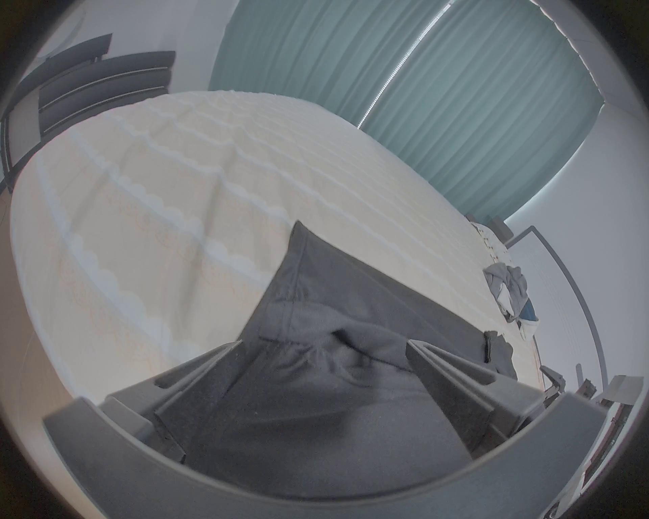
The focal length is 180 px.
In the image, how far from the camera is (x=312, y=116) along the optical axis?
0.578m

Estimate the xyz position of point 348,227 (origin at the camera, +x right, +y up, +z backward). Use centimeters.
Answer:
(3.4, 4.4, -23.7)

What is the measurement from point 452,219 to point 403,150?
34.85 inches

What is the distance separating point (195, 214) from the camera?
0.132m

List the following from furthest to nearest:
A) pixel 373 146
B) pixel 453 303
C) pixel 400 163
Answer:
pixel 400 163, pixel 373 146, pixel 453 303

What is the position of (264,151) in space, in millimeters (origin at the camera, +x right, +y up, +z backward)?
(-97, 177, -252)

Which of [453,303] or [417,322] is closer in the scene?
[417,322]

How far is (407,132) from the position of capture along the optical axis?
1.146 metres

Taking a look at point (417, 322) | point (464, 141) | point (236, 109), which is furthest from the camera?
point (464, 141)

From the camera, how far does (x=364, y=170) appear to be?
0.423 m

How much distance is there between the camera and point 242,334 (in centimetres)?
10.7

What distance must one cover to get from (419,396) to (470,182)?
6.075 feet

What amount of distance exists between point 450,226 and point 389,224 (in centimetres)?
48.6

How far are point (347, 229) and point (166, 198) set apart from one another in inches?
8.33

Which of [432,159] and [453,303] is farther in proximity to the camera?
[432,159]

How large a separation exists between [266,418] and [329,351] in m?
0.062

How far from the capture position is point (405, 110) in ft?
3.394

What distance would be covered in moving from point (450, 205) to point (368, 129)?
885 mm

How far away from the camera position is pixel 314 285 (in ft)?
0.495

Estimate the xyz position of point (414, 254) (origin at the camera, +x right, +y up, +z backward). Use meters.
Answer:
(0.163, 0.009, -0.293)

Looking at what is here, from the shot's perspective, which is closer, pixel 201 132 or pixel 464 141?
pixel 201 132

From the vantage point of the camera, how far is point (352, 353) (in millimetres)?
129

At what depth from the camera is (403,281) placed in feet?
0.755
